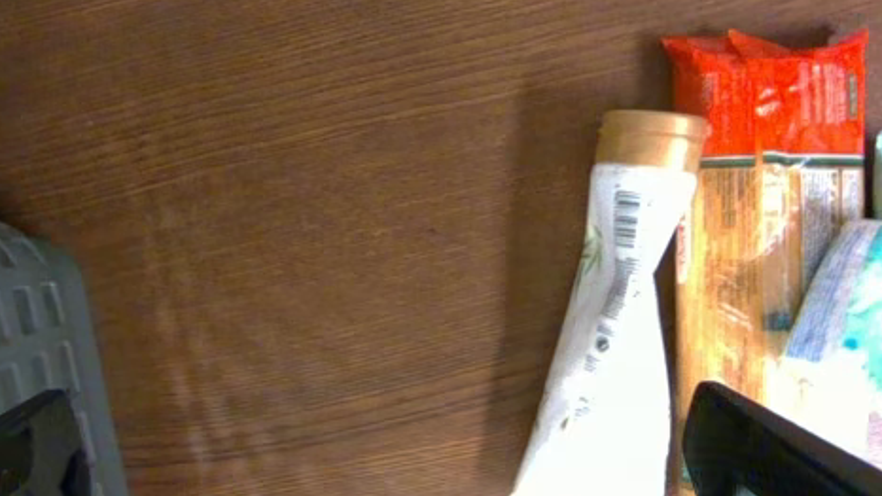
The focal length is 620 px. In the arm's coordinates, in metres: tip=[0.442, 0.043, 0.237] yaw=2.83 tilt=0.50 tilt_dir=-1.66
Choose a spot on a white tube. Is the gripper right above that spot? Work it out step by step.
White tube: pixel (593, 470)
Going straight down, the gripper lands at: (435, 278)
Offset right in the image: about 0.080 m
Offset up in the image: about -0.092 m
Image right, in the arm's axes = (cos(yaw), sin(yaw)) = (cos(2.83), sin(2.83)) = (-0.952, 0.307)
Image up, in the arm's axes = (-sin(yaw), cos(yaw)) = (-0.307, -0.952)
Move = offset right * image right + offset up * image up = 0.080 * (-0.952, 0.307) + (-0.092) * (-0.307, -0.952) = (-0.048, 0.112) m
Target = tip + move = (0.442, 0.043) + (-0.048, 0.112) = (0.394, 0.155) m
Distance to move = sqrt((-0.048)^2 + 0.112^2) = 0.122 m
Lined up (within 0.02 m)? 0.122 >= 0.02, so no
